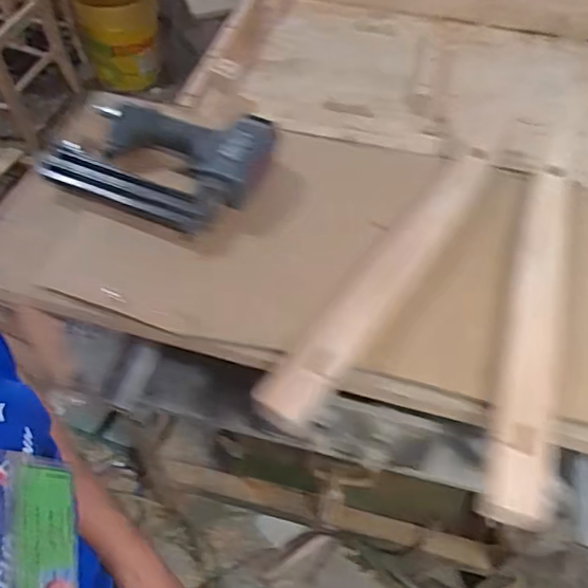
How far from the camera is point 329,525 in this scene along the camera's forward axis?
124.0 centimetres

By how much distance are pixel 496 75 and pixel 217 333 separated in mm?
799

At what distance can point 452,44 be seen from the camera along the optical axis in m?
1.17

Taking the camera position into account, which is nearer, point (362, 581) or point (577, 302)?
point (577, 302)

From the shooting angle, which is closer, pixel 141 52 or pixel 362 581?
pixel 362 581

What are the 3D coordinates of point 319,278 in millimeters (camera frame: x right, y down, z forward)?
(27, -16, 624)

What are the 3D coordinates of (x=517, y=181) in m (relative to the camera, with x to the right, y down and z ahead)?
(0.254, -0.128, 0.683)

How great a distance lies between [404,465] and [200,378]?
0.28m

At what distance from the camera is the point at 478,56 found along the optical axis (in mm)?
1153

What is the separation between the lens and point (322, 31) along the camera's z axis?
1.19 meters

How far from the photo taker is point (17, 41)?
218.8 centimetres

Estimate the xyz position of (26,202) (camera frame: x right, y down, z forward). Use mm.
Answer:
(-308, -106, 693)

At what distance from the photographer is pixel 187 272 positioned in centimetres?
63.6

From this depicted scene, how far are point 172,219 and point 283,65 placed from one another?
1.977 feet

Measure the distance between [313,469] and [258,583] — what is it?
1.436 ft

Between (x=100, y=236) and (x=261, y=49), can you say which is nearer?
(x=100, y=236)

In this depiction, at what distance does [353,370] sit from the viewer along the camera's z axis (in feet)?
1.91

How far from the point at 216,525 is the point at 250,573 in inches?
5.33

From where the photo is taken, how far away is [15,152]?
200.6cm

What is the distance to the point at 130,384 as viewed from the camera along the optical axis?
69.0 cm

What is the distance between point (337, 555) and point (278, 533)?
14.7 centimetres

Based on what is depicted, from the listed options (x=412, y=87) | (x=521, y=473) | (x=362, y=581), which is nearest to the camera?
(x=521, y=473)

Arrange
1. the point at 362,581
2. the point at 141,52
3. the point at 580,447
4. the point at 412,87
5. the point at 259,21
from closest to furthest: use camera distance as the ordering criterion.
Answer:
the point at 580,447 < the point at 412,87 < the point at 259,21 < the point at 362,581 < the point at 141,52
